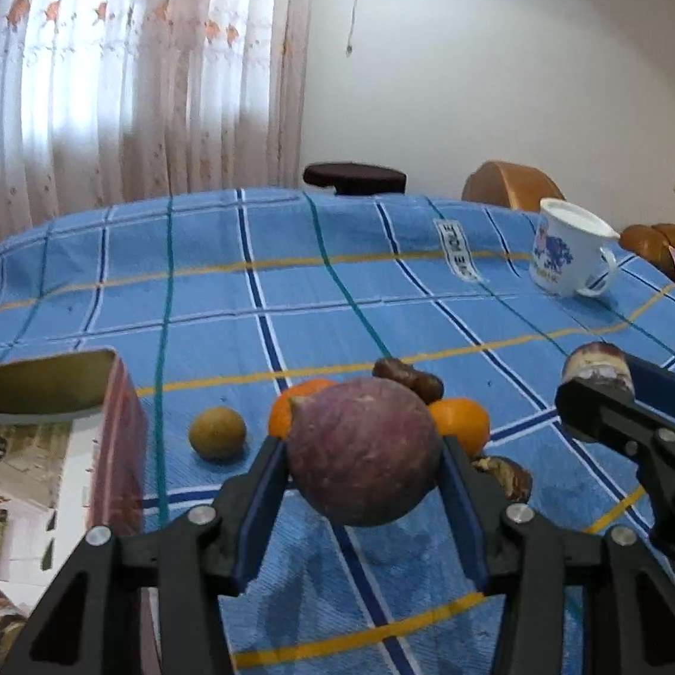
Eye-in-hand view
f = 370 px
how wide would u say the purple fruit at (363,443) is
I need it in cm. 4.5
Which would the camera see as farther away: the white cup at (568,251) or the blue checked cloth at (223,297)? white cup
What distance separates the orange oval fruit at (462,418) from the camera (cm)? 17.4
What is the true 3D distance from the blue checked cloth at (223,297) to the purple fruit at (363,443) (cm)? 24.1
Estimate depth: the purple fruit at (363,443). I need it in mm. 95
